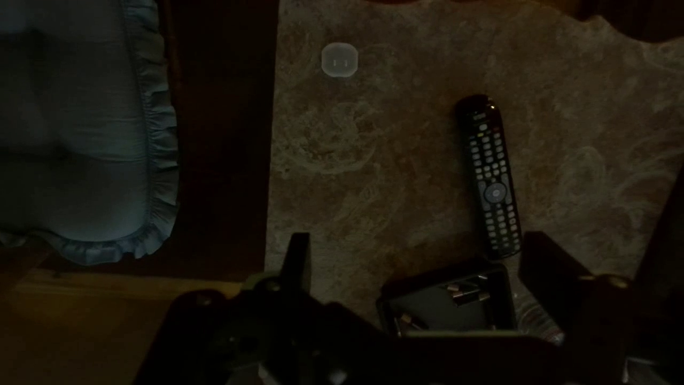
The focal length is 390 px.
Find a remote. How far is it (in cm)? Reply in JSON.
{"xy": [491, 177], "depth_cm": 45.0}
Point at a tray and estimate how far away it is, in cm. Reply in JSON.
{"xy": [504, 289], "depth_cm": 50.0}
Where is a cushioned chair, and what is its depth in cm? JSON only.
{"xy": [86, 134], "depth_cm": 57.3}
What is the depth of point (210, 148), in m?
1.038
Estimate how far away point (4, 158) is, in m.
0.595
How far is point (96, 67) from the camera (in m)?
0.540
